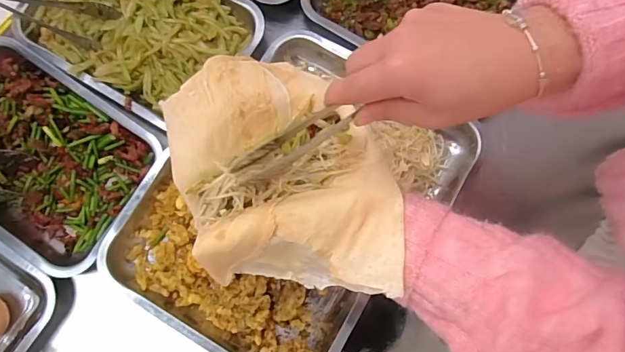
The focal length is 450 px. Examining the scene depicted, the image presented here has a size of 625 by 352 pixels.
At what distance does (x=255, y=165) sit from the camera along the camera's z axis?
372 mm

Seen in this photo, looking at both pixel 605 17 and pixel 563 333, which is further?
pixel 563 333

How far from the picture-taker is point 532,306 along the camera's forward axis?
1.065ft

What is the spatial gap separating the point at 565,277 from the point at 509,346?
2.64 inches

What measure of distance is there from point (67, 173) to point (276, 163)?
13.50 inches

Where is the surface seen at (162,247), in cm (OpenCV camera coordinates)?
(-18.7, 8.8, 55.1)

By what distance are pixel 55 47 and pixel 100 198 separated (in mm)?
208

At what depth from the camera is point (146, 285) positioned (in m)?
0.54

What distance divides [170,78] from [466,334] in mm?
457

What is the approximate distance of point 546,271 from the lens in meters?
0.33

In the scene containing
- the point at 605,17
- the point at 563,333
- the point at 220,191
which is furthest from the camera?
the point at 220,191

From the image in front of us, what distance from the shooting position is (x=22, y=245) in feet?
1.74

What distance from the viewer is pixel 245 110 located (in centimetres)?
38.0

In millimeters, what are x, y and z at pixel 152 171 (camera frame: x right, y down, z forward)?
(-197, -5, 548)

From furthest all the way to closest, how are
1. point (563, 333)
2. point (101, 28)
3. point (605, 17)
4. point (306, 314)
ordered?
point (101, 28), point (306, 314), point (563, 333), point (605, 17)

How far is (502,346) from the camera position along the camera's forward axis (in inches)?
12.72

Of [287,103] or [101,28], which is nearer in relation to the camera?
[287,103]

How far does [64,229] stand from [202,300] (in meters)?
0.20

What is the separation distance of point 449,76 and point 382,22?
370mm

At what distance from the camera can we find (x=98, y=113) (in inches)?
22.25

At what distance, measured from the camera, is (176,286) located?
1.762ft

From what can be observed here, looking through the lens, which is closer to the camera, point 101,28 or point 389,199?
point 389,199

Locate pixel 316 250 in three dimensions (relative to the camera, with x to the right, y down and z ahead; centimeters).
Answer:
(0.3, 6.1, 36.9)
